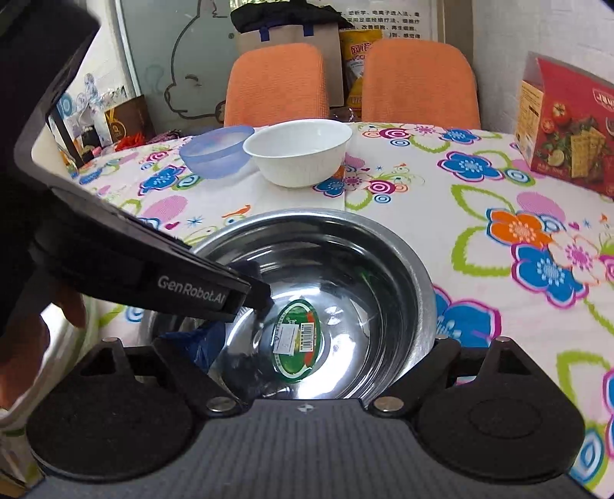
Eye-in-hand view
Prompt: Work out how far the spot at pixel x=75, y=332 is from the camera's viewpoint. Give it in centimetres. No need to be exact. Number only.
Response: 14

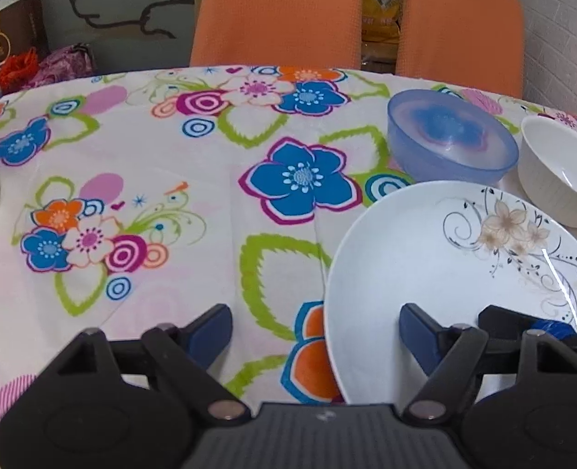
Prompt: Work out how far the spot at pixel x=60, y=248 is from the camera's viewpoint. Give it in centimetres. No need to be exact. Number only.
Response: 18

